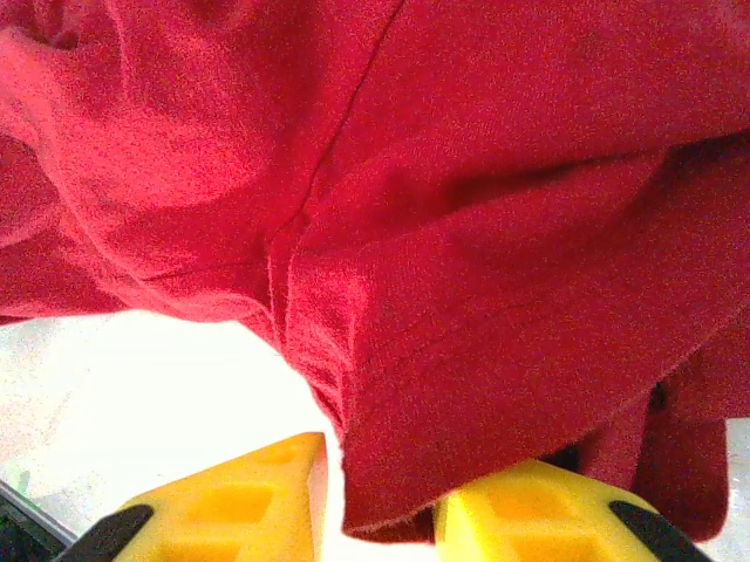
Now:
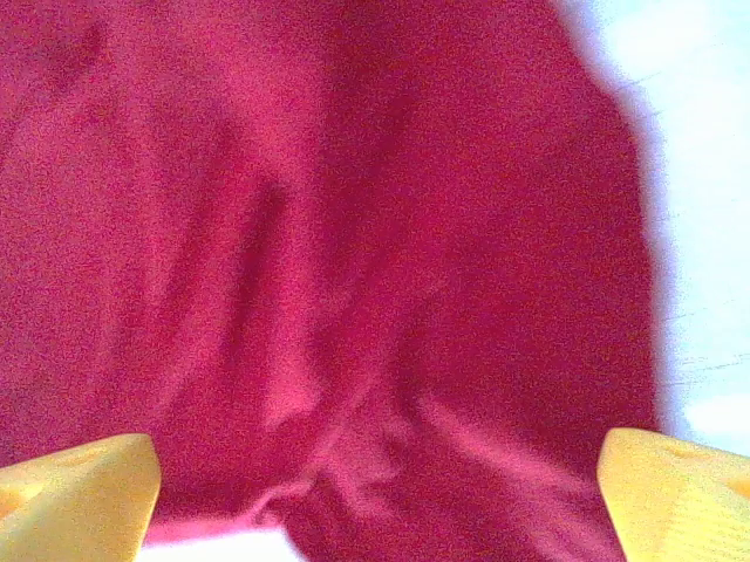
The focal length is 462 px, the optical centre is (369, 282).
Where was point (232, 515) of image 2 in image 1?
hidden
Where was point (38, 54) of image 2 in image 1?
out of view
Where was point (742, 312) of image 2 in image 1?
out of view
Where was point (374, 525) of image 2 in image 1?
hidden
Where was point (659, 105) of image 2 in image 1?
out of view
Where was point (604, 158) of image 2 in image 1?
out of view
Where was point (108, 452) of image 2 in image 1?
on the gripper
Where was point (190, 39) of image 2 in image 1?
out of view
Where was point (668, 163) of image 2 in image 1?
out of view
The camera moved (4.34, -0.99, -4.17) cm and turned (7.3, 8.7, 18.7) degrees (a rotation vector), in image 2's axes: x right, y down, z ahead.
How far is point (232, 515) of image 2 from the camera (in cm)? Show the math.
In image 1: hidden, so can't triangulate
Estimated depth ~ 22.6 cm
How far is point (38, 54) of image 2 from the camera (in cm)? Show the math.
In image 1: out of view, so can't triangulate
Estimated depth ~ 23.2 cm
